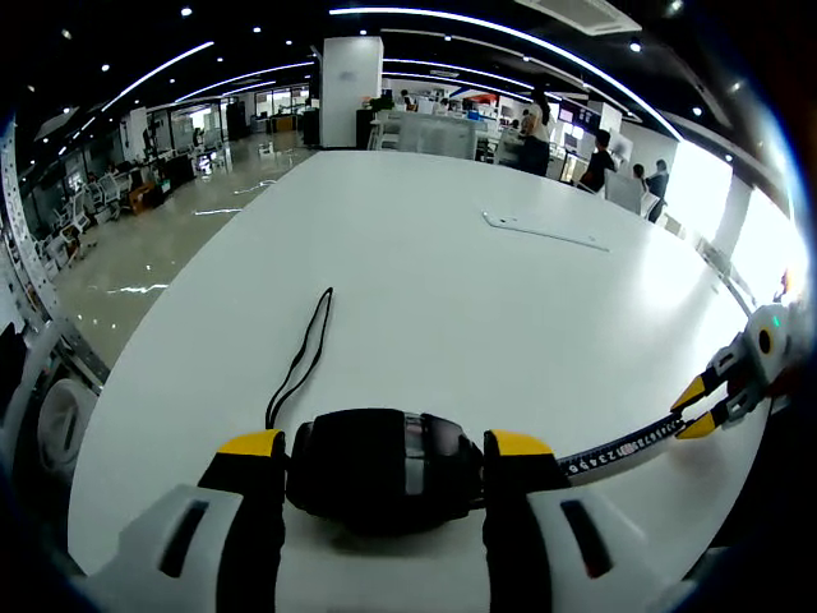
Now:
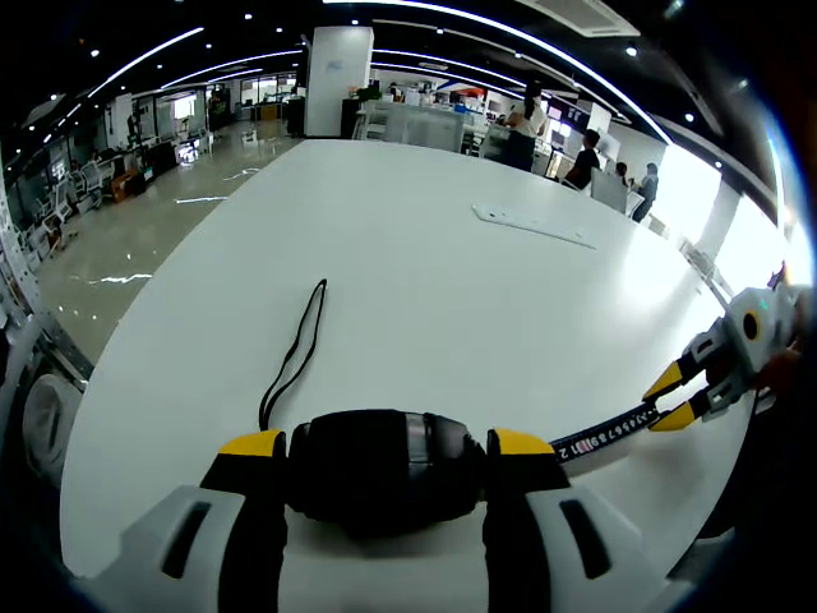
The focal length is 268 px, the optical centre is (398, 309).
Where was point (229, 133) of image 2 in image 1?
[245, 145]
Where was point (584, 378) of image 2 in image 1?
[595, 384]
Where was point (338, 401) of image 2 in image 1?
[342, 405]
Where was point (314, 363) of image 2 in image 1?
[321, 367]
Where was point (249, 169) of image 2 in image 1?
[266, 180]
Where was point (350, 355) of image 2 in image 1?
[356, 361]
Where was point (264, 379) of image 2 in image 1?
[272, 384]
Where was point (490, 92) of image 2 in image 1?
[502, 97]
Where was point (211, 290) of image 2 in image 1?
[224, 298]
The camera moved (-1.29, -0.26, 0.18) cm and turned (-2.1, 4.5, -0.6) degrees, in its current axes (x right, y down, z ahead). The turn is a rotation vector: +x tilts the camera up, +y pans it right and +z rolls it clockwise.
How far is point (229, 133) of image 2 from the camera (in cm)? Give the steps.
In image 1: (245, 145)
Lens distortion: too large to triangulate
Depth ~ 386.0 cm
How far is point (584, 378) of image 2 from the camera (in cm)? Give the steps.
In image 1: (595, 384)
Lens distortion: too large to triangulate
Depth ~ 21.5 cm
